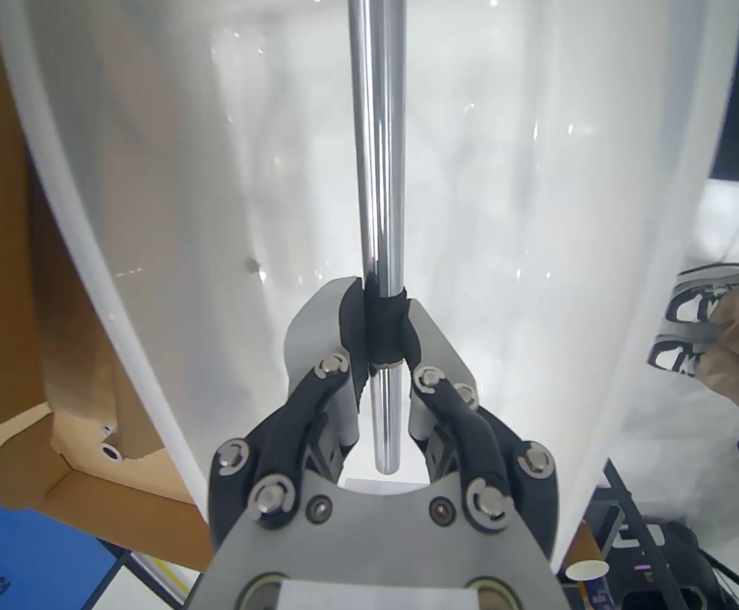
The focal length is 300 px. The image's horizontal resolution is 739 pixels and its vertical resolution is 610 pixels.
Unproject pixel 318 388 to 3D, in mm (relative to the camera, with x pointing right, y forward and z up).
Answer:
(-15, 87, -25)

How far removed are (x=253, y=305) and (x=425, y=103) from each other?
6.50 inches

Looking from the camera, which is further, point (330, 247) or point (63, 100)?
point (330, 247)

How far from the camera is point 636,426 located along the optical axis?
2.976ft

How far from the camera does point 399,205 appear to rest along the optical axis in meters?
0.105

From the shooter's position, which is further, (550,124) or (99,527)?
(99,527)

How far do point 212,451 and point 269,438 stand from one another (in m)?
0.148

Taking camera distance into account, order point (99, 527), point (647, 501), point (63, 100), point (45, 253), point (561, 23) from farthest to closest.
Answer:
point (647, 501)
point (99, 527)
point (45, 253)
point (561, 23)
point (63, 100)

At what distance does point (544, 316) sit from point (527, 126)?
0.114 metres

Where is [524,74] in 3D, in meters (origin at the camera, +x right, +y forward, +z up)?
(0.074, 0.136, 0.111)

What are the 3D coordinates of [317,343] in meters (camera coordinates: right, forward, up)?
(-0.018, 0.103, -0.014)

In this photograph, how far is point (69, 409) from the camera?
7.35 inches

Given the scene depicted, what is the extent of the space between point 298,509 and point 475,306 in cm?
16.6

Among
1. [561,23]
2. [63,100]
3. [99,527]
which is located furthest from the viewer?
[99,527]

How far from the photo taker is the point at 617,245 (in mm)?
166

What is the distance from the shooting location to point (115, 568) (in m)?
1.870

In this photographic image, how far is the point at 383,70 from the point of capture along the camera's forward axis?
83 mm

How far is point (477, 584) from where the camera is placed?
50 millimetres

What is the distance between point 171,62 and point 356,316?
0.535 ft

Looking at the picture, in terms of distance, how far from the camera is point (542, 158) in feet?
0.499

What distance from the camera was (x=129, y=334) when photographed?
129 millimetres

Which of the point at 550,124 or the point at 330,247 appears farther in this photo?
the point at 330,247

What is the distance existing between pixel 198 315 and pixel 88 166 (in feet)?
0.299
